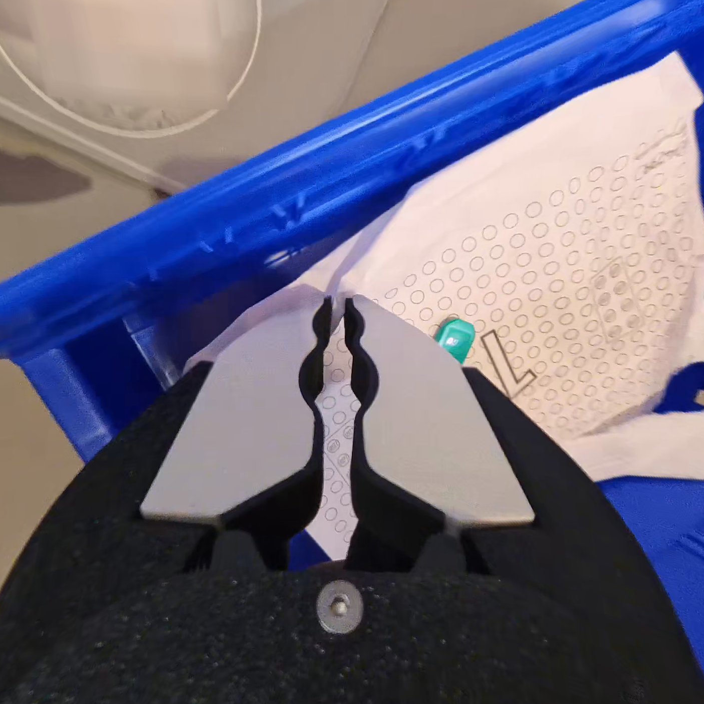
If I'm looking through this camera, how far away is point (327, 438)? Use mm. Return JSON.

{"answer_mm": 175}

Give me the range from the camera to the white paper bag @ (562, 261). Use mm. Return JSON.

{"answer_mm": 175}

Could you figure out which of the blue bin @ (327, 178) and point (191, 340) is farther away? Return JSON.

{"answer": "point (191, 340)"}

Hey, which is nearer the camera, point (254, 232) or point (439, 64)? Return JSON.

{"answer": "point (254, 232)"}

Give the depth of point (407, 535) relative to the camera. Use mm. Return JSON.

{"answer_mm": 73}

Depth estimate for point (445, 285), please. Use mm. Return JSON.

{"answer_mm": 166}

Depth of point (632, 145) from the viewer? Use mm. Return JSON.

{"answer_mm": 165}

